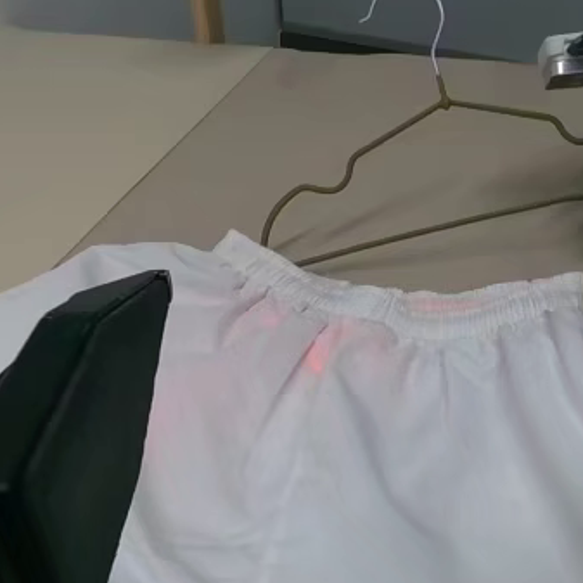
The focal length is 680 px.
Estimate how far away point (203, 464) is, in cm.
30.8
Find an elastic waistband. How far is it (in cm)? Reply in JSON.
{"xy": [419, 315], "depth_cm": 38.9}
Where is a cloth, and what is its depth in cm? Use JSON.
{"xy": [381, 471], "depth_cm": 30.1}
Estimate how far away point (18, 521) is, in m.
0.06
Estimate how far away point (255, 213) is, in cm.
50.6
